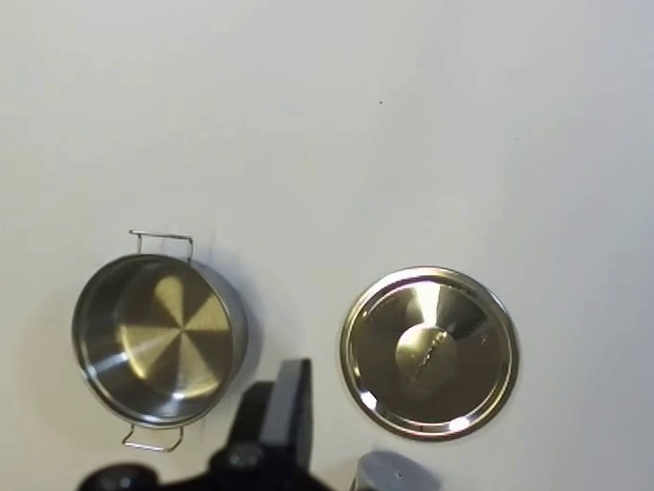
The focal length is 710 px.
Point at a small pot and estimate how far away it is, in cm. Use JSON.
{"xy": [160, 320], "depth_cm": 42.2}
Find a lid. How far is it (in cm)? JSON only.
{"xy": [430, 342], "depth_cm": 39.5}
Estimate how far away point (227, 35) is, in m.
0.397
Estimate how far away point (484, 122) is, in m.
0.374
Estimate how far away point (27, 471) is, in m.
0.475
